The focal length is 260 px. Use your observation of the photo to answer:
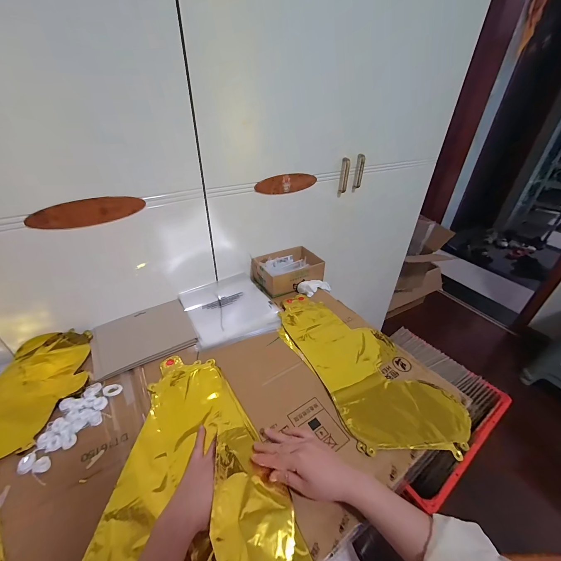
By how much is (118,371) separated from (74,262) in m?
0.263

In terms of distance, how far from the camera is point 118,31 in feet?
1.781

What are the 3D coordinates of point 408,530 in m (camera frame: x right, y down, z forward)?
(0.156, 0.304, 0.319)

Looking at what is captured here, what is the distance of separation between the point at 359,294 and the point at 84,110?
141.2cm

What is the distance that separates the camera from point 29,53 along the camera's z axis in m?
0.472

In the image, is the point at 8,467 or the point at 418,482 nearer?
the point at 8,467

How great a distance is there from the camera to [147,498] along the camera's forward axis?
0.365 meters

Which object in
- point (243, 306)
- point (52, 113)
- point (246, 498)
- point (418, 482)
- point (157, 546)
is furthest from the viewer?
point (243, 306)

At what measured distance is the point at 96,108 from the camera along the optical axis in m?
0.565

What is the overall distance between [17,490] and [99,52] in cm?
78.3

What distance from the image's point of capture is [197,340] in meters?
0.599

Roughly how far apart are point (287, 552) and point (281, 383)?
0.232 metres

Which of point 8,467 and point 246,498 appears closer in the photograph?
point 246,498

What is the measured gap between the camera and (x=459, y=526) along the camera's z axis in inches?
12.45

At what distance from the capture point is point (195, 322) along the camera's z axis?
835mm

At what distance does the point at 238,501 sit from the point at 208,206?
582 mm

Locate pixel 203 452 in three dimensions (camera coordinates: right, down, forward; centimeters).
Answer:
(-12.2, 27.1, 41.3)

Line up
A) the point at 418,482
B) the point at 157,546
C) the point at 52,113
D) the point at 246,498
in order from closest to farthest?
1. the point at 157,546
2. the point at 246,498
3. the point at 52,113
4. the point at 418,482

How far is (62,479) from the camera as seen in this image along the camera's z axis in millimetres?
381

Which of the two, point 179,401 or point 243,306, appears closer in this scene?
point 179,401

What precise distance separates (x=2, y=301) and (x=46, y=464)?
324 mm

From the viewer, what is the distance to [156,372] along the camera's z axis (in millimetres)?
533

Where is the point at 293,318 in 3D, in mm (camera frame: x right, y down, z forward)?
(33, 97, 667)
